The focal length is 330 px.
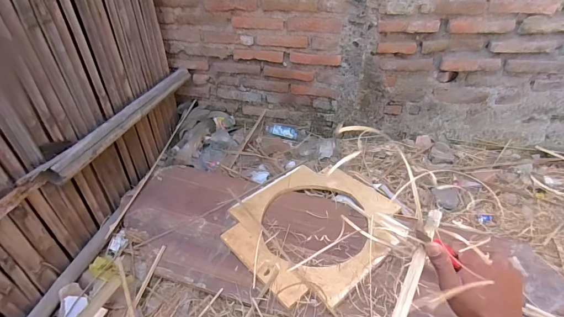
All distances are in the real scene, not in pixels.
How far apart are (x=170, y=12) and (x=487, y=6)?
1157 mm

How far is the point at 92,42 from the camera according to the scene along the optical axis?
3.155 ft

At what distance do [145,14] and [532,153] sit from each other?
157.7 centimetres

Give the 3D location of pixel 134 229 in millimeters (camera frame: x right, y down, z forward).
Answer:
(-461, 222, 1048)

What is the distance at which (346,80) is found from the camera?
130.6cm

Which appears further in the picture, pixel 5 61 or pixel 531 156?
pixel 531 156

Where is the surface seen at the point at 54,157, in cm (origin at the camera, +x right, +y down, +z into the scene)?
(-58.7, -0.2, 86.4)

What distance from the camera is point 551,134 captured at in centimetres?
130.5

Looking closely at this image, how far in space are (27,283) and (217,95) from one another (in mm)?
960

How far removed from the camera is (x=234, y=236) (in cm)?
99.3

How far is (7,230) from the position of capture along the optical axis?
773mm

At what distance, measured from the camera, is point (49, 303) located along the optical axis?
836 millimetres

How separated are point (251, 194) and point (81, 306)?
21.77 inches

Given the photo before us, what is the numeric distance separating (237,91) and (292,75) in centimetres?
26.8

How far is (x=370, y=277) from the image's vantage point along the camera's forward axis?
85.7 cm

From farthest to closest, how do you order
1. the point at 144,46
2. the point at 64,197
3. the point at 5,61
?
the point at 144,46 > the point at 64,197 > the point at 5,61

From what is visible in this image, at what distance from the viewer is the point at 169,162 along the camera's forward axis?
1.29 meters

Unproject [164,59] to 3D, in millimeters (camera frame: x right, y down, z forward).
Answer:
(-465, -391, 1320)

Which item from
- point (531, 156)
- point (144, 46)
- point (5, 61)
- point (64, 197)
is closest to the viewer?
point (5, 61)

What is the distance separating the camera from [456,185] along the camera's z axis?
3.862 feet

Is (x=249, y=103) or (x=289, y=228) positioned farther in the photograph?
(x=249, y=103)

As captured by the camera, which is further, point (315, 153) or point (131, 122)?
point (315, 153)

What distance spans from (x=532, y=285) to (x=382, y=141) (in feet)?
2.37
